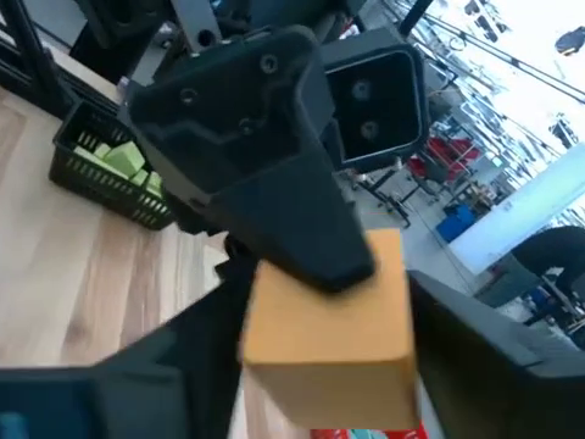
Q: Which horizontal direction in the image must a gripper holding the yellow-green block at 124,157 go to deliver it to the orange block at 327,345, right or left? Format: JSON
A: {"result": "right"}
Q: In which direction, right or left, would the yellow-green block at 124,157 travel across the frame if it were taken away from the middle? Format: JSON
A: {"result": "left"}
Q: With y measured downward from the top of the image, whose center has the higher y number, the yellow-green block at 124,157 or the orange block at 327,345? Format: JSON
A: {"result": "the orange block"}
